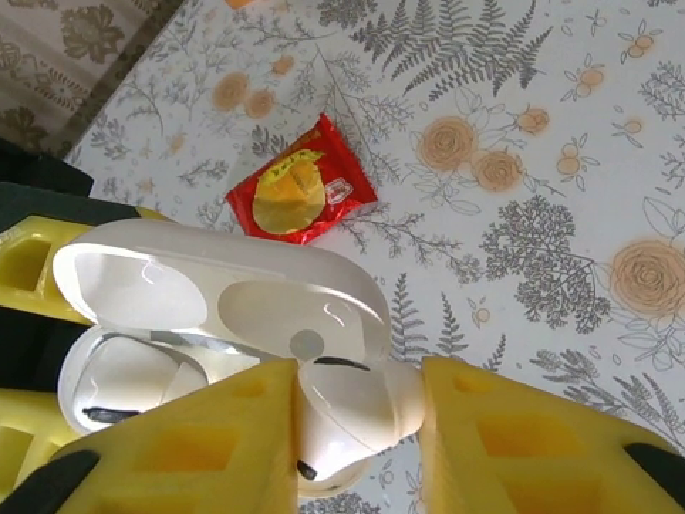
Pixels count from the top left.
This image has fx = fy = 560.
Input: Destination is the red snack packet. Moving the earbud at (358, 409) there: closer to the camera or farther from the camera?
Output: farther
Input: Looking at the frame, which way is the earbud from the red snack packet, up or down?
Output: down
